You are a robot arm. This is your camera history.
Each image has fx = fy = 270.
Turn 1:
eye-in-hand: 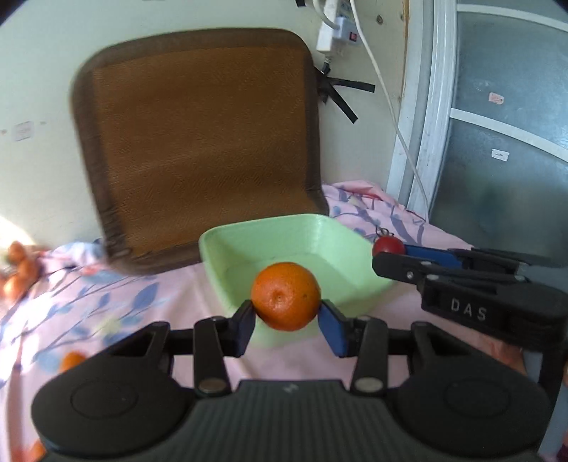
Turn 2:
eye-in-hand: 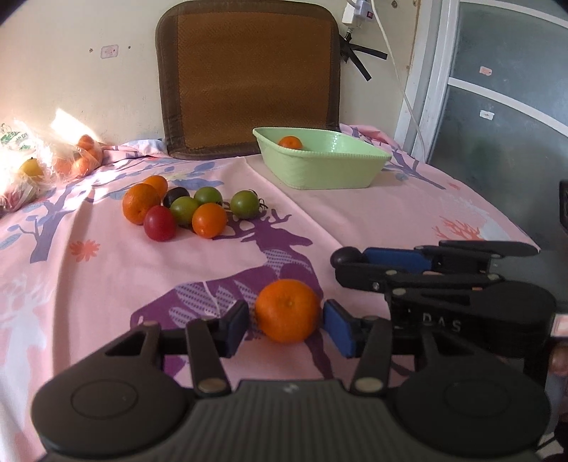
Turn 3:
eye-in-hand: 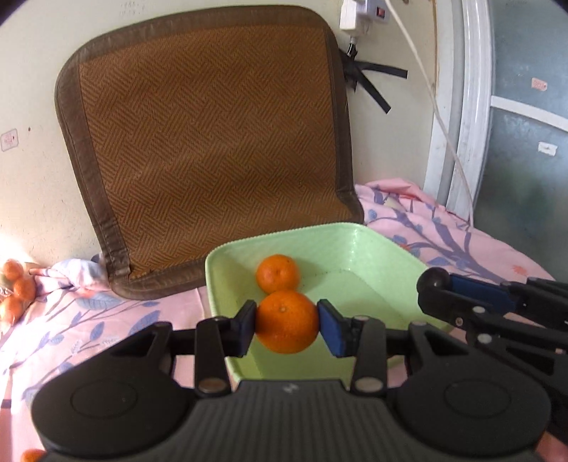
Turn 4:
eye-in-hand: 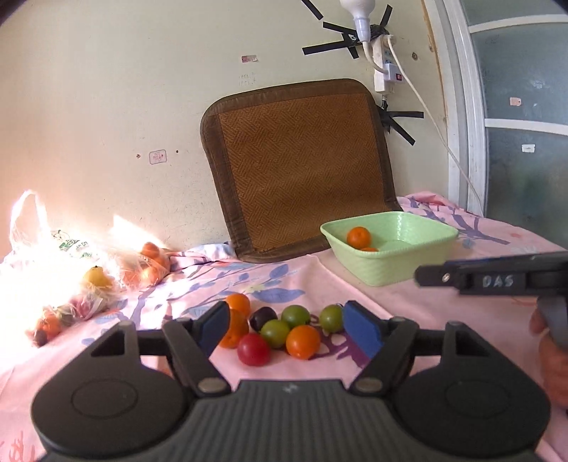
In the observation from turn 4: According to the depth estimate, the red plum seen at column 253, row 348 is 21.6 centimetres from the camera.
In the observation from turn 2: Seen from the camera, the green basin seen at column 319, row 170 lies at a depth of 31.3 centimetres.
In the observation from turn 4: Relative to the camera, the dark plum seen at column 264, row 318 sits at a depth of 26.0 centimetres.
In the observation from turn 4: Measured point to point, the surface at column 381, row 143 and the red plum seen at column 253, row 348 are 52.2 centimetres apart.
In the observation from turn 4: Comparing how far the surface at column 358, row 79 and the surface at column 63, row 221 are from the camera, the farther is the surface at column 358, row 79.
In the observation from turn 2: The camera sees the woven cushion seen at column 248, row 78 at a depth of 44.1 centimetres.
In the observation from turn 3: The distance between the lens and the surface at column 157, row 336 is 8.2 centimetres.
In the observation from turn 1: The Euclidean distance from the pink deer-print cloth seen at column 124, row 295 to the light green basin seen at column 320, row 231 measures 26.2 centimetres.
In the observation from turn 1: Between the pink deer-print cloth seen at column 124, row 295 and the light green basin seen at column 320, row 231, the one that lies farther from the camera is the light green basin.
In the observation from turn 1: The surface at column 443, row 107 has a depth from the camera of 45.7 centimetres.
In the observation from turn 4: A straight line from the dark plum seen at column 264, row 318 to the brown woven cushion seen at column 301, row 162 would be 35.1 centimetres long.
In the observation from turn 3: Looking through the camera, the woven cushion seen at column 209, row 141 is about 29.6 centimetres away.
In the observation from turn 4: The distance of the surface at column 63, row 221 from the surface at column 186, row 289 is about 32.7 centimetres.
